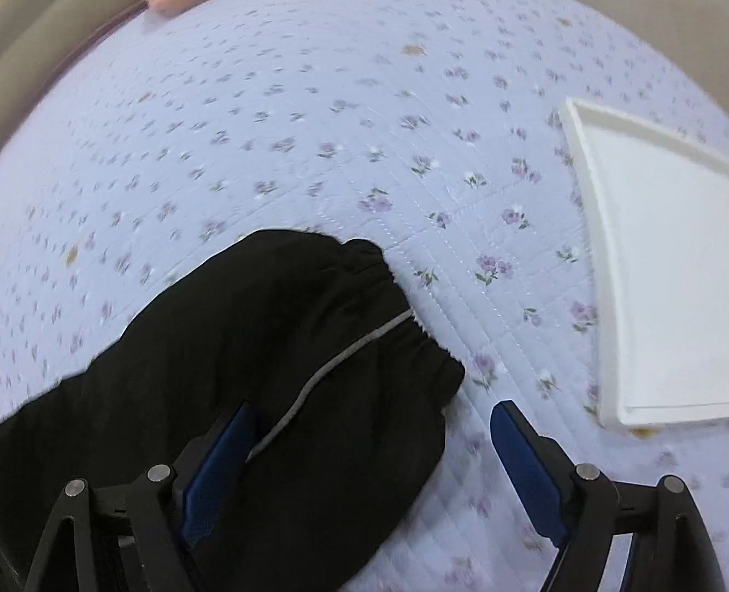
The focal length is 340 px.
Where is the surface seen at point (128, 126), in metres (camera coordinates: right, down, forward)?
(-0.272, -0.198, 0.282)

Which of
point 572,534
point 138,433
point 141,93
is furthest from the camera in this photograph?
point 141,93

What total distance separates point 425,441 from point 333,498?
40 mm

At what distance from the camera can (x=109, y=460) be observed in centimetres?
10.7

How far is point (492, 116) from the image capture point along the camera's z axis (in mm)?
197

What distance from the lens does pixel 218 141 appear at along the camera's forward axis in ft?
0.740

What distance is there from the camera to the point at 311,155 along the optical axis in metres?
0.201

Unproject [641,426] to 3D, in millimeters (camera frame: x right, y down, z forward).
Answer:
(132, 60, 111)

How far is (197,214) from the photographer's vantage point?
0.200 m

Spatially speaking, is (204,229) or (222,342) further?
(204,229)

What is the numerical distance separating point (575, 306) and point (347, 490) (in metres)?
0.137

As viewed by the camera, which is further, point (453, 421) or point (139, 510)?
point (453, 421)

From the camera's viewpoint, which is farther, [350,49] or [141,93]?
[141,93]

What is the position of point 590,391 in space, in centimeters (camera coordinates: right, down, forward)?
(10.8, 4.5, 13.1)

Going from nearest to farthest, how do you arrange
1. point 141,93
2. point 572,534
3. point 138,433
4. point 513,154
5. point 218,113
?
point 572,534, point 138,433, point 513,154, point 218,113, point 141,93

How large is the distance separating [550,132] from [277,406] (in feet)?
0.761

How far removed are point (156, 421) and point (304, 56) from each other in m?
0.313

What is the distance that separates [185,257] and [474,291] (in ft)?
0.556

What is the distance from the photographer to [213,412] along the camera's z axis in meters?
0.114

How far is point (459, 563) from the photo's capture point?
113 millimetres

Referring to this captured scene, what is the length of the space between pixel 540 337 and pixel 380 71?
22.9 cm

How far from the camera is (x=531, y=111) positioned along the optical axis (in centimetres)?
19.7

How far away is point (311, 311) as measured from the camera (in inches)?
5.07
